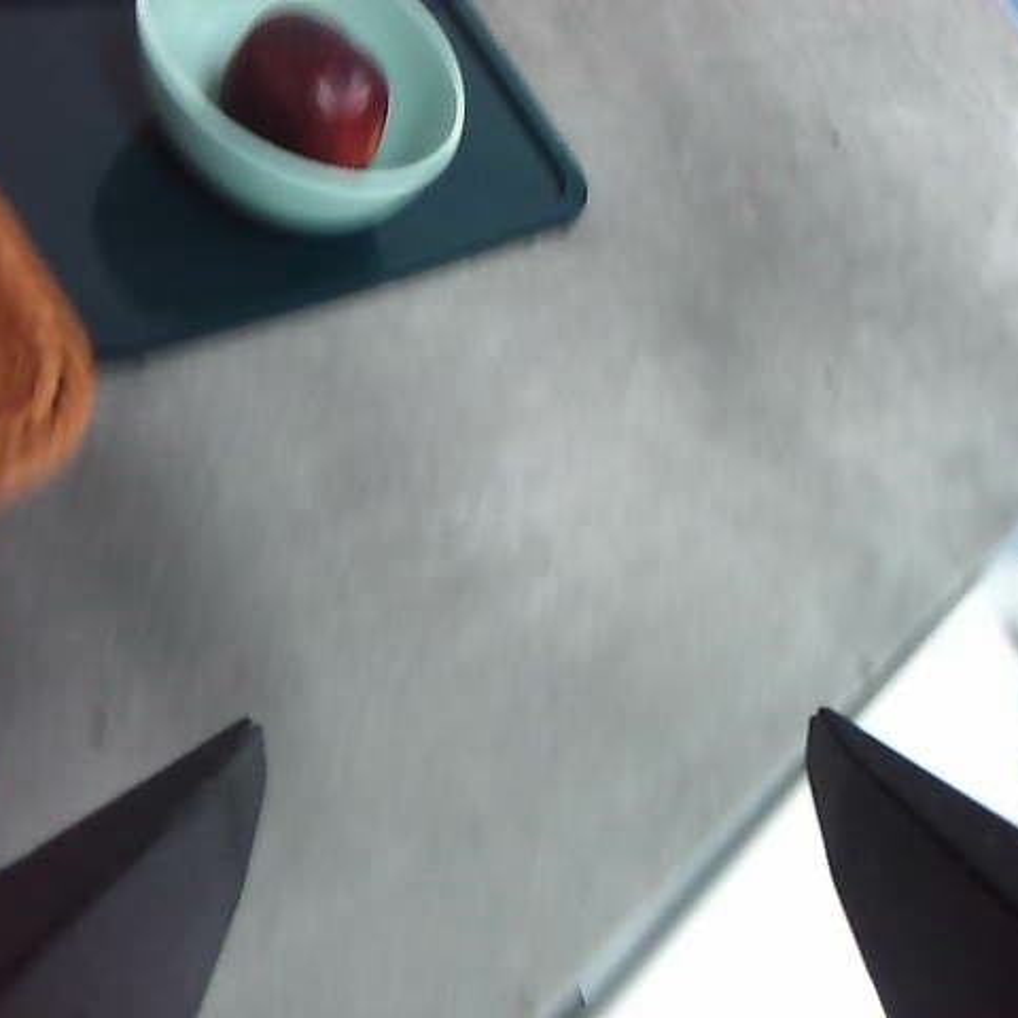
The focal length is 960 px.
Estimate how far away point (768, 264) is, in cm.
53.4
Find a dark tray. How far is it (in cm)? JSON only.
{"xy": [158, 264], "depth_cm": 35.2}
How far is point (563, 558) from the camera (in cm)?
38.8
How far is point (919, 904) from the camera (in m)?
0.093
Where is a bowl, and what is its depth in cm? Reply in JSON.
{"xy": [187, 37], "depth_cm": 36.7}
